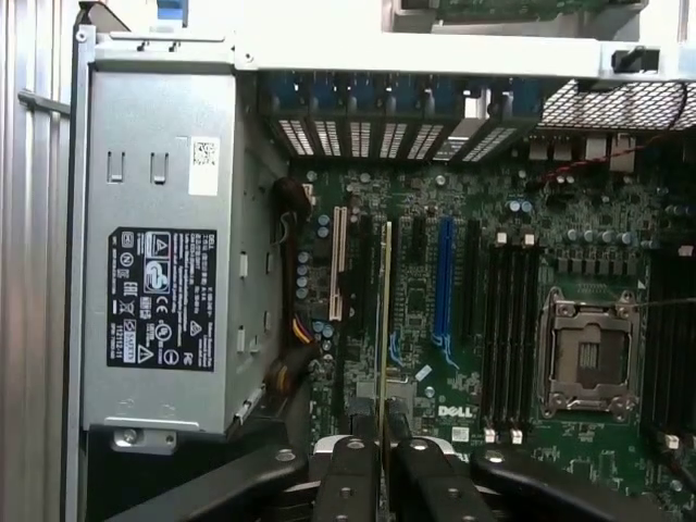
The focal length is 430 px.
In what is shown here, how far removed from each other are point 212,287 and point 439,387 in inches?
8.41

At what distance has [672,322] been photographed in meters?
0.327

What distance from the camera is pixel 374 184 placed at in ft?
1.099

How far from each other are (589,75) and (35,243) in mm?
410

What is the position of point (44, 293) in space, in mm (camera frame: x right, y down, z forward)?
(-255, 22, 356)

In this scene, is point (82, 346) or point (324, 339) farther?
point (324, 339)

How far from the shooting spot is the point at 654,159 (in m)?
0.325

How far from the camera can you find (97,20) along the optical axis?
193 millimetres

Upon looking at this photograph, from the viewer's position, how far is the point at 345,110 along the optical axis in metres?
0.226

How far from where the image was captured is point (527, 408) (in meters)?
0.331

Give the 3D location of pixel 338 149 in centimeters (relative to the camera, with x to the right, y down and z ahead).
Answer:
(-0.6, -8.3, 30.5)

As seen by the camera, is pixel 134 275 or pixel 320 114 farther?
pixel 320 114

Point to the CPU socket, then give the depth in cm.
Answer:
[587, 352], 33.0 cm

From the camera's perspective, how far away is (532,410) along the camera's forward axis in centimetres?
33.3

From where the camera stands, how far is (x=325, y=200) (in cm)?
33.6

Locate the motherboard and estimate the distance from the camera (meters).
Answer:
(544, 228), 0.331 meters

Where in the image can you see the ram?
(386, 310)

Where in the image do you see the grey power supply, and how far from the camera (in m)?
[164,283], 0.193 m

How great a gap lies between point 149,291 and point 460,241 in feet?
0.748

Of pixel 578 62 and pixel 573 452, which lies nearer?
pixel 578 62

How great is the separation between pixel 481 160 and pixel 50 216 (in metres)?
0.352
